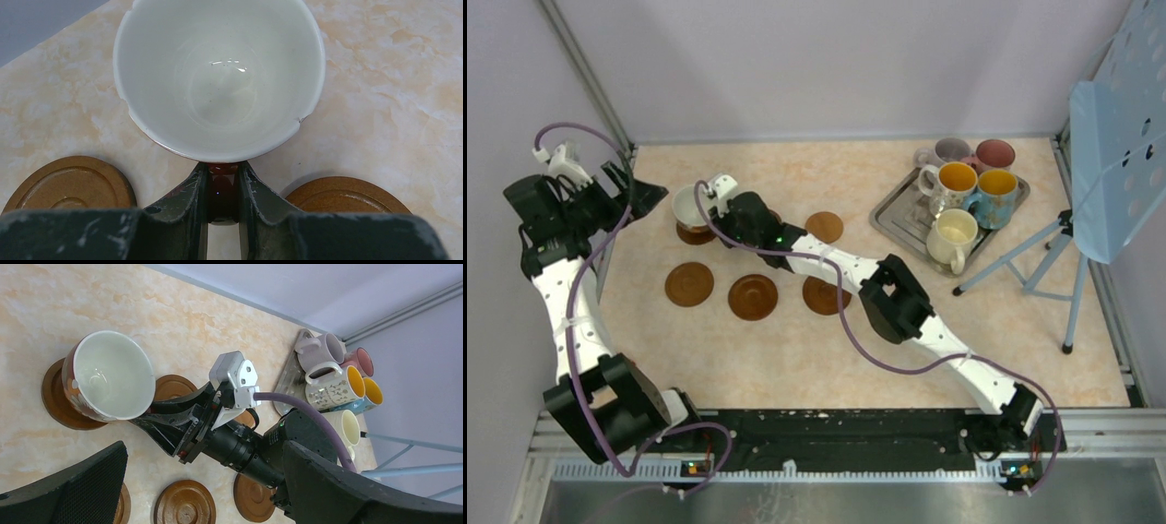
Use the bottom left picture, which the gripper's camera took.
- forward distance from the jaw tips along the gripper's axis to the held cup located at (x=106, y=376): 0.205m
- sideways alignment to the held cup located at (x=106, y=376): left by 0.139m
